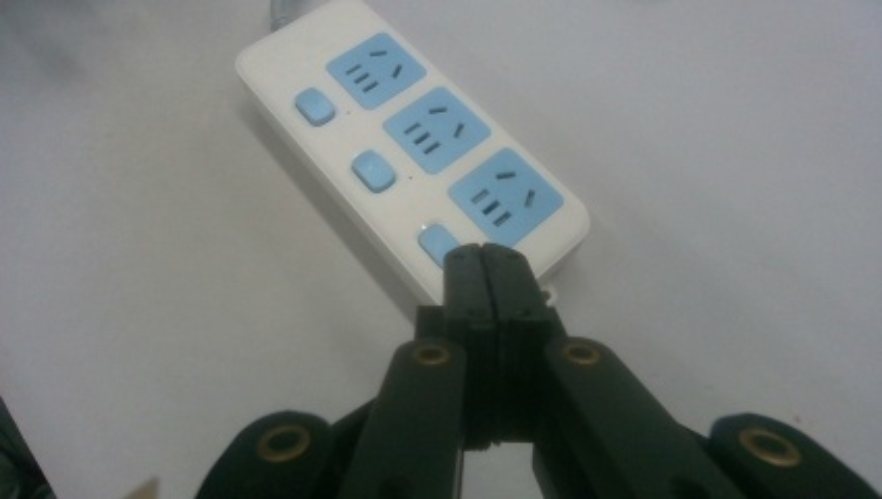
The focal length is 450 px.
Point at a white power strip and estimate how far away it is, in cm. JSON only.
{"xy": [435, 181], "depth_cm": 17.9}
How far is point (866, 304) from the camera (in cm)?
19.3
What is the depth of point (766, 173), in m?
0.217
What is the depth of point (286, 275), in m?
0.195
